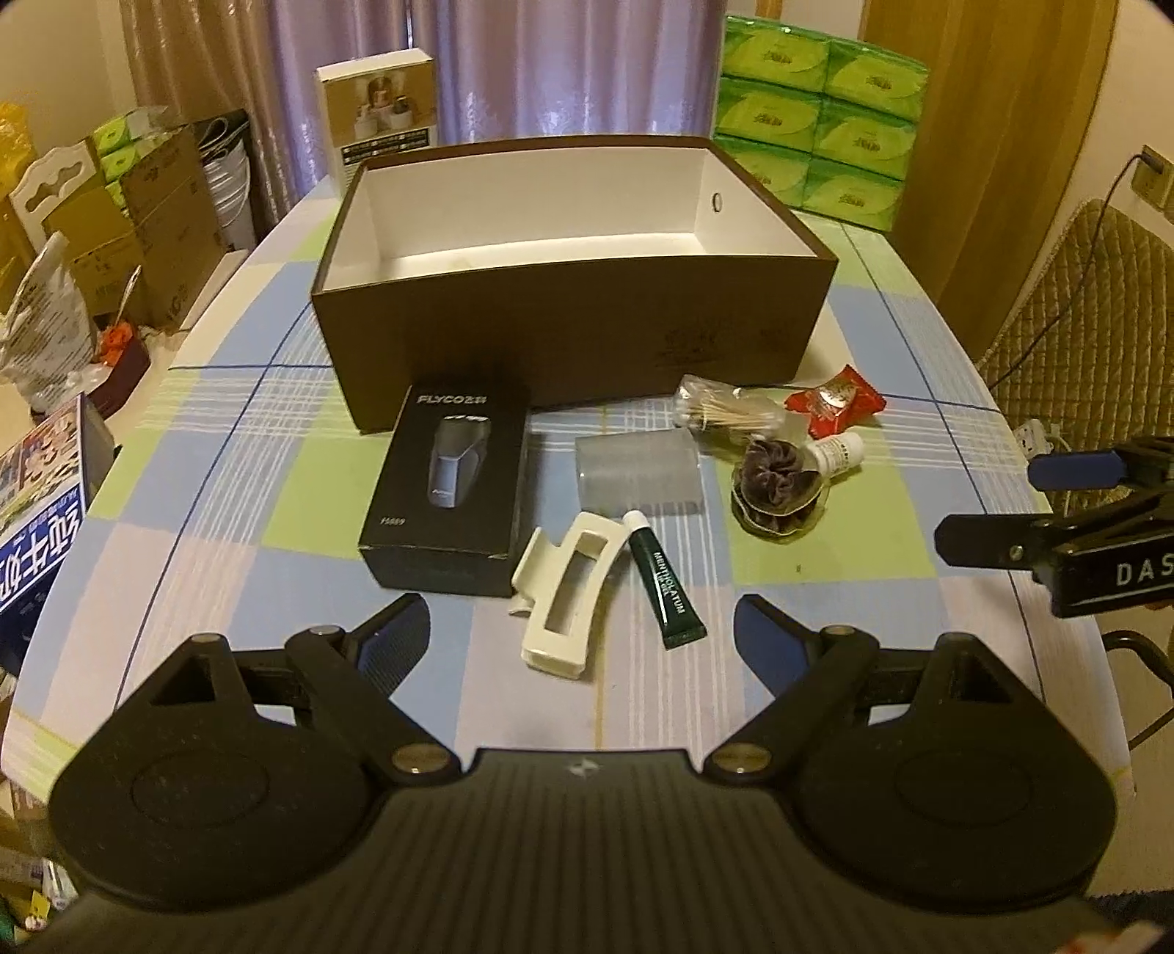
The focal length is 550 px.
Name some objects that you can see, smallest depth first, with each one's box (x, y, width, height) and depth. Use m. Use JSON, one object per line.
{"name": "black shaver box", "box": [359, 380, 169, 217], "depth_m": 0.274}
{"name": "dark green ointment tube", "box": [622, 510, 85, 139], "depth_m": 0.279}
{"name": "brown open box", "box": [313, 136, 523, 296], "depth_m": 0.299}
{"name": "dark brown scrunchie", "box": [740, 440, 69, 69], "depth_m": 0.320}
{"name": "clear plastic container", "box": [575, 429, 129, 87], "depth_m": 0.331}
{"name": "small white bottle", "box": [804, 431, 61, 48], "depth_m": 0.337}
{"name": "red candy wrapper", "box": [784, 365, 102, 74], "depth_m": 0.374}
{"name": "green tissue pack", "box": [824, 39, 105, 82], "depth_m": 0.464}
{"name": "green tissue pack", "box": [723, 15, 108, 77], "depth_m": 0.492}
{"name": "brown cardboard box", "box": [316, 48, 122, 144], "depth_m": 0.499}
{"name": "green tissue pack", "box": [813, 99, 104, 82], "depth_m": 0.533}
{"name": "green tissue pack", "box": [715, 77, 106, 76], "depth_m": 0.552}
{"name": "green tissue pack", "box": [802, 158, 102, 73], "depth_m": 0.594}
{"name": "green tissue pack", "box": [714, 136, 97, 71], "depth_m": 0.601}

